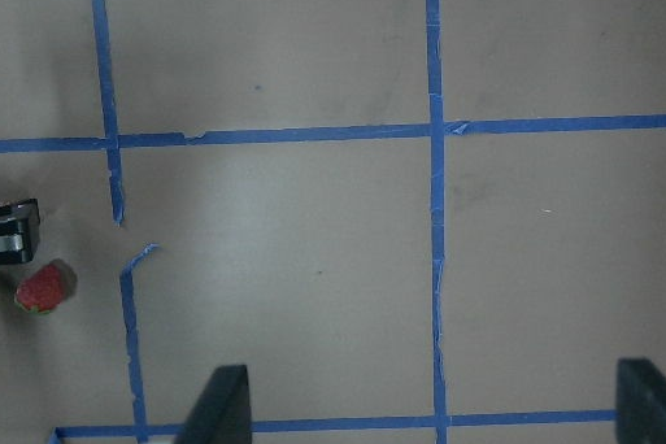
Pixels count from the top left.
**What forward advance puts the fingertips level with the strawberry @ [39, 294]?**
27.4 centimetres.

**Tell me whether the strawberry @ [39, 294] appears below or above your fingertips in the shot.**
Above.

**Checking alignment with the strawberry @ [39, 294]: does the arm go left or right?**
Left.

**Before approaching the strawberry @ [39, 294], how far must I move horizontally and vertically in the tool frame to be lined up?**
Left by 26.9 centimetres, then down by 7.1 centimetres.

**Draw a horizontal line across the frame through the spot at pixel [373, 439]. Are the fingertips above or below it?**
Above.

